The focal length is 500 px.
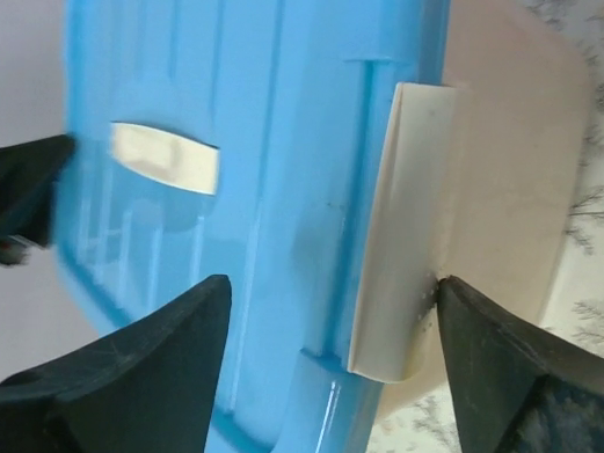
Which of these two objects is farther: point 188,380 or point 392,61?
point 392,61

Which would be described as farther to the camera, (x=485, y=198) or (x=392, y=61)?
(x=485, y=198)

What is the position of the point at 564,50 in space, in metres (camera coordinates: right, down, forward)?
(0.127, -0.085, 0.233)

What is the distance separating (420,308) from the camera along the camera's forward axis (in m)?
0.134

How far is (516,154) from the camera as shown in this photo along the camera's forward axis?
0.713 feet

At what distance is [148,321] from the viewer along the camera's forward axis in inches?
4.21

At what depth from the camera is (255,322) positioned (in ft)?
0.611

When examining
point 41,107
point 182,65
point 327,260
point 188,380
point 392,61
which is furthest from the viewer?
point 41,107

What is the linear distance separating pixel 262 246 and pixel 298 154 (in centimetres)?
3.8

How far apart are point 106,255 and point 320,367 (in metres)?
0.216

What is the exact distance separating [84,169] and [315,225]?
0.261 metres

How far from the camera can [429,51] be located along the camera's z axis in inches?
5.10

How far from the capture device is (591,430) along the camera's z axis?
57 millimetres

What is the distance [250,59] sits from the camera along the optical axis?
182mm

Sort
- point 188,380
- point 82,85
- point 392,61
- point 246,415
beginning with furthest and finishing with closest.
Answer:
point 82,85 → point 246,415 → point 392,61 → point 188,380

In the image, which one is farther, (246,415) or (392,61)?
(246,415)

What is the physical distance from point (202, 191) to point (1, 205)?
0.734ft

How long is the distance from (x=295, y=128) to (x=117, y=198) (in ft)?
0.585

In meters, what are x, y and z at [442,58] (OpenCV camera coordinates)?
(0.038, -0.046, 0.133)

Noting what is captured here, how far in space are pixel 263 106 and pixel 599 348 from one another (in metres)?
0.219

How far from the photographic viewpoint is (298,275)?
0.538ft

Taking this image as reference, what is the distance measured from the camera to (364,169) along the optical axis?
0.139 meters

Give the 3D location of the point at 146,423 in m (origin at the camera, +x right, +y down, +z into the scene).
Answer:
(-0.026, 0.033, 0.086)
